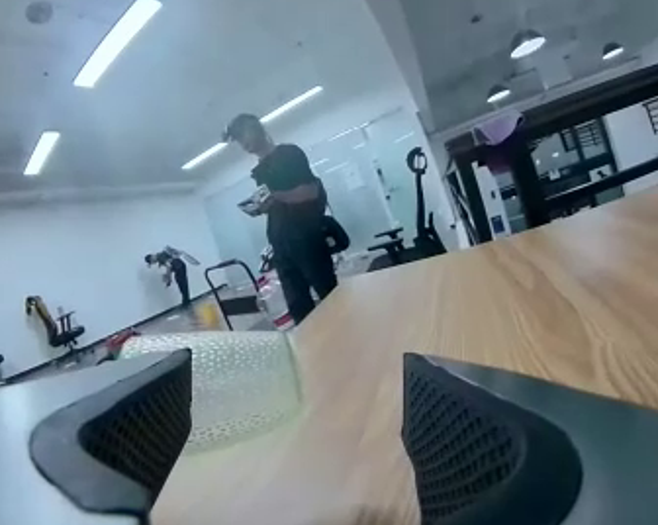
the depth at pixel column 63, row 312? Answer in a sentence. From the lens, pixel column 63, row 312 is about 3.79 m away.
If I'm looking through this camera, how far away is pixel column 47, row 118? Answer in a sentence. From the viewpoint of this photo, pixel column 47, row 118 is 2.62 m away.
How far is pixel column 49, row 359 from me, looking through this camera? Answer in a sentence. The range from the camera to pixel column 49, row 359 is 3.45 m.
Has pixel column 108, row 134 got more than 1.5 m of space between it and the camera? yep
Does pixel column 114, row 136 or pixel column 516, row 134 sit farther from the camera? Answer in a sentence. Checking pixel column 114, row 136 against pixel column 516, row 134, the farther from the camera turns out to be pixel column 114, row 136.
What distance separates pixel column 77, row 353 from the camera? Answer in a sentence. The distance from the camera to pixel column 77, row 353 comes out to 3.79 m.
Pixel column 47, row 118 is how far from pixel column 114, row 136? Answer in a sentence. Pixel column 47, row 118 lies at a distance from pixel column 114, row 136 of about 1.11 m.
